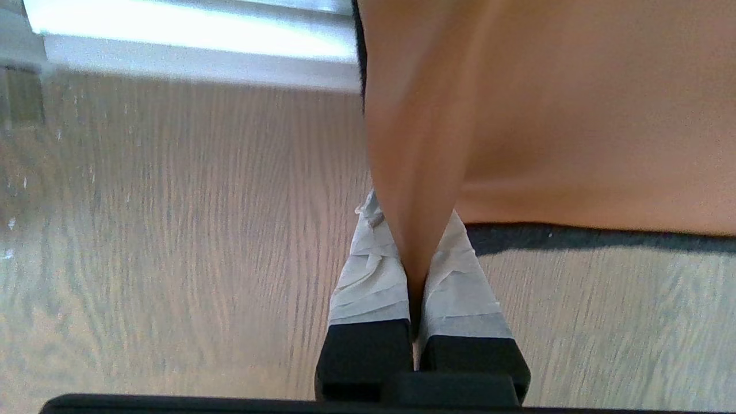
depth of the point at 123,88 0.256 metres.
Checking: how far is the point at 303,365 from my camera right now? 0.343 metres.
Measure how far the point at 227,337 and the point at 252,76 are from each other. 0.213 metres.
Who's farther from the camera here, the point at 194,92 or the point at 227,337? The point at 227,337.
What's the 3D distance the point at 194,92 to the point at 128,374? 0.234 metres.
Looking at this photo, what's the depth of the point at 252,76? 0.271 metres.
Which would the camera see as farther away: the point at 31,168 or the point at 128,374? The point at 128,374.
